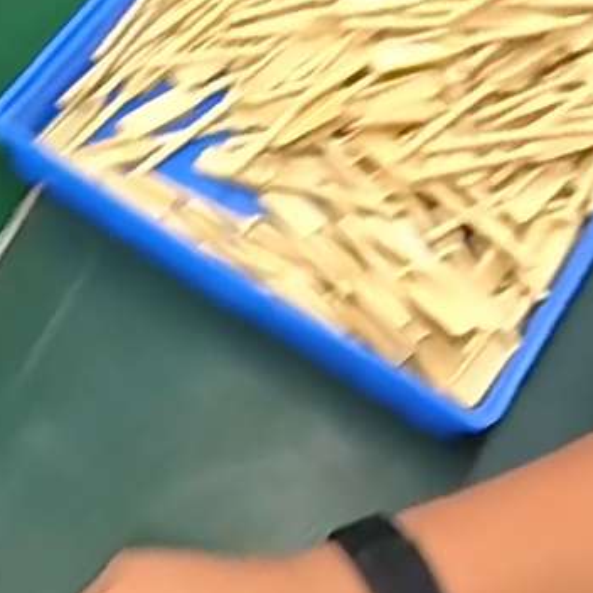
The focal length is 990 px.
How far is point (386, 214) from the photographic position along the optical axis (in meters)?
0.413

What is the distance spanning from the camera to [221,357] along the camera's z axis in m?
0.418

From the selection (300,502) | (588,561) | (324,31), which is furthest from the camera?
(324,31)

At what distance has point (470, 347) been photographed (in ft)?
1.276

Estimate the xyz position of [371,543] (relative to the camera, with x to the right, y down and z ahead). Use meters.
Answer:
(0.023, 0.080, 0.331)

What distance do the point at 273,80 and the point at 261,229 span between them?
70 mm

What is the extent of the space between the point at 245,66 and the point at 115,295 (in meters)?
0.118

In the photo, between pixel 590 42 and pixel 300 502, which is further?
pixel 590 42

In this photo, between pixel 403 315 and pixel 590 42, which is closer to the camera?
pixel 403 315

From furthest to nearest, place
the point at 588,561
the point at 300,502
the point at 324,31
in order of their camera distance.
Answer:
the point at 324,31 > the point at 300,502 > the point at 588,561

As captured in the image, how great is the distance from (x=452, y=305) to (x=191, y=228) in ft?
0.362

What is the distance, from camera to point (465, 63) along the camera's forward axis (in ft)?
1.413

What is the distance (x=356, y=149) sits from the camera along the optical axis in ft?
1.393

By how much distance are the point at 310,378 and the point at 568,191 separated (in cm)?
13.1

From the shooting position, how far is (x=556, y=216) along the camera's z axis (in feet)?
1.363

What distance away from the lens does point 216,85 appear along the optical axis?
1.444ft

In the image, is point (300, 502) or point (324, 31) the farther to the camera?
point (324, 31)

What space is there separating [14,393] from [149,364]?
5.8cm

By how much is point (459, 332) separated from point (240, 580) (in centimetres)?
13.4

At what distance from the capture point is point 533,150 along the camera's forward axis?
0.421 m

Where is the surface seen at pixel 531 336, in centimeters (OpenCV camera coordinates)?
(8.8, 1.4, 39.2)

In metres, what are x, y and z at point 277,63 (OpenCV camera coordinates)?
(-0.009, -0.103, 0.434)

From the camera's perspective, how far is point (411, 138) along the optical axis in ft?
1.397
